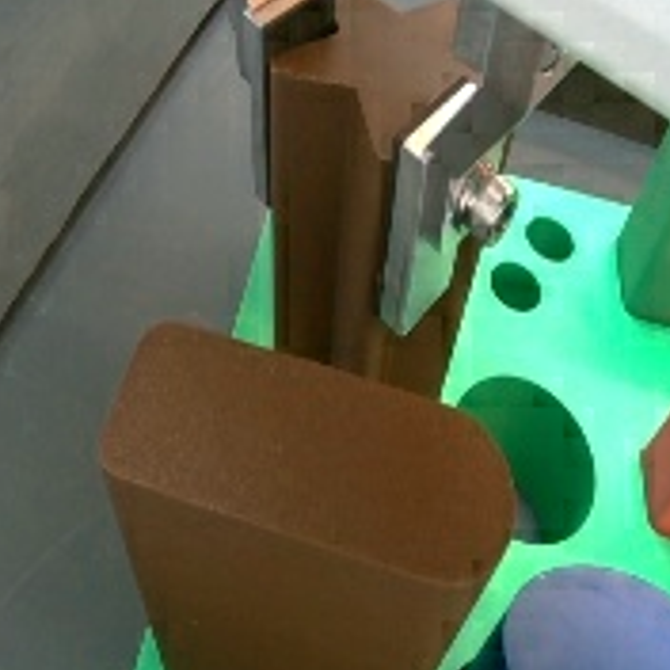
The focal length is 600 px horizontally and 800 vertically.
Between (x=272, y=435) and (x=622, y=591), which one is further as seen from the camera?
(x=622, y=591)

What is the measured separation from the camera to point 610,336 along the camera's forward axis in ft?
0.808

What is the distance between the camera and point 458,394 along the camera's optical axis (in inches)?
8.84

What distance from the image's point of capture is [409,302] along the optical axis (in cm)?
12.9

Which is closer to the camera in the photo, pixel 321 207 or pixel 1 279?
pixel 321 207

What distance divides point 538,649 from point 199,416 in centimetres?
8.8

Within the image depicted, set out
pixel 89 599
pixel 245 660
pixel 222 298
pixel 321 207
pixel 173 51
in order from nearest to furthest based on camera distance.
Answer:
pixel 245 660, pixel 321 207, pixel 89 599, pixel 222 298, pixel 173 51

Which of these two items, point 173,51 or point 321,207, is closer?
point 321,207

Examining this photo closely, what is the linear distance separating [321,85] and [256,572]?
8.0cm

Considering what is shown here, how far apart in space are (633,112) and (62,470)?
37.6 cm

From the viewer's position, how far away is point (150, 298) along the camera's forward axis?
29.8 centimetres

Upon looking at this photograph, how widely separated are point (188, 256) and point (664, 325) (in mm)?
225

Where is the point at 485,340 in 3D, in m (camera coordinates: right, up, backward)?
(0.059, -0.002, -0.239)

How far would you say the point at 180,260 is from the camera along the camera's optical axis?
0.313 metres

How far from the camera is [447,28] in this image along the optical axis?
14.7 centimetres

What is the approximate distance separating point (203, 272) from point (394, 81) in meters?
0.196

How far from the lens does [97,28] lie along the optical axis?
345mm

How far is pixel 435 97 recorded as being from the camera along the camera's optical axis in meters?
0.132

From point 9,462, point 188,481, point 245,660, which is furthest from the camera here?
point 9,462

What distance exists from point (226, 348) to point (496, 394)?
0.535 ft

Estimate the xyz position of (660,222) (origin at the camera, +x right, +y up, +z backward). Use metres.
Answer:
(0.125, 0.032, -0.235)

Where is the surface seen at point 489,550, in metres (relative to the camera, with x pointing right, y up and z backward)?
(0.022, -0.023, -0.084)

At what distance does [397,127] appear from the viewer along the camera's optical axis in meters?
0.125
